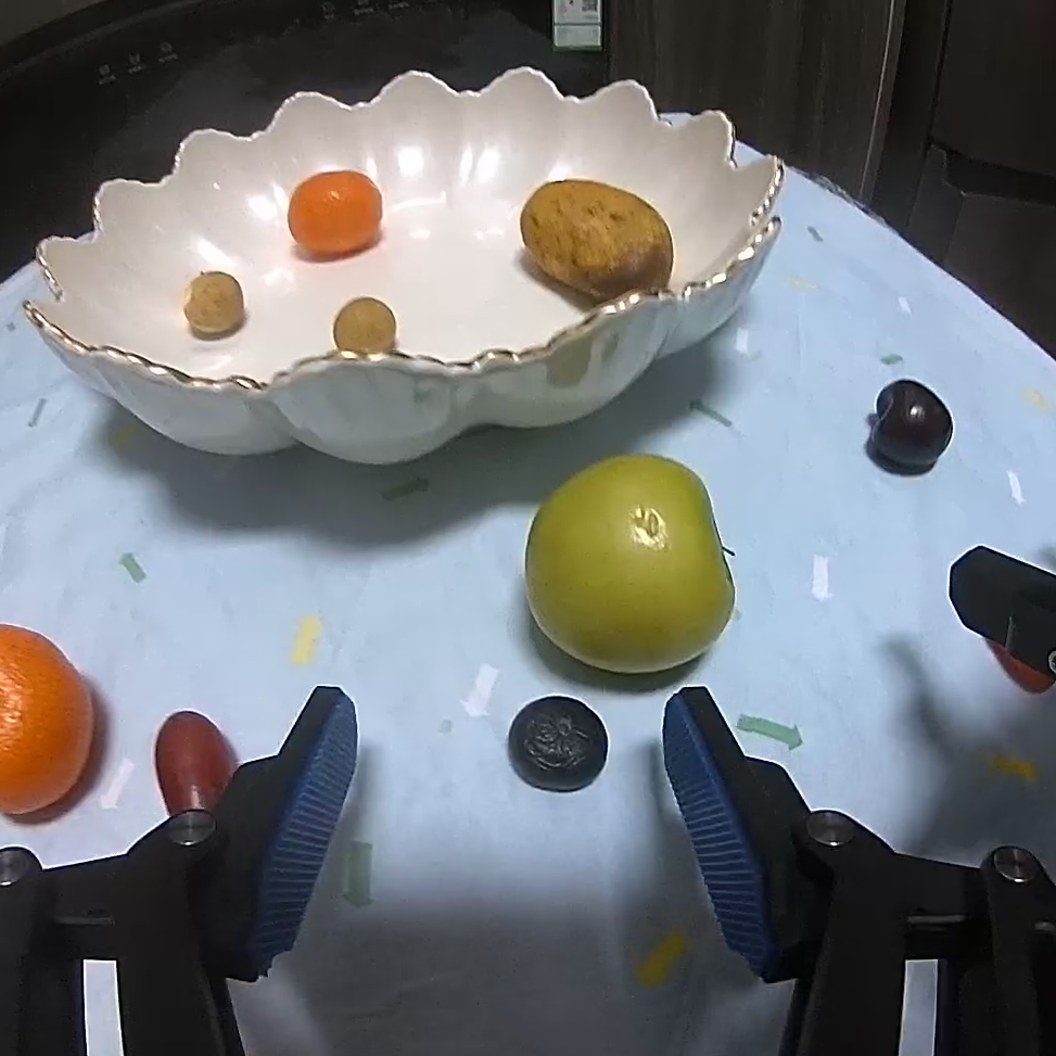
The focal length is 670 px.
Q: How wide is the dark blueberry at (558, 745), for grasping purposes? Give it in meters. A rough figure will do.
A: Approx. 0.02 m
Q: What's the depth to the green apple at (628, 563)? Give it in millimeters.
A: Approx. 127 mm
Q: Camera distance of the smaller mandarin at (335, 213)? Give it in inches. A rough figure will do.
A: Approx. 10 in
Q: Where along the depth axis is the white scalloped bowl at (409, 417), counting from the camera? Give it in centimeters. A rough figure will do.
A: Approx. 15 cm
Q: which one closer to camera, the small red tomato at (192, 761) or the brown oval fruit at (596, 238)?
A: The small red tomato
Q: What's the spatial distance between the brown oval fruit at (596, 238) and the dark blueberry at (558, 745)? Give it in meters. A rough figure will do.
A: Approx. 0.18 m
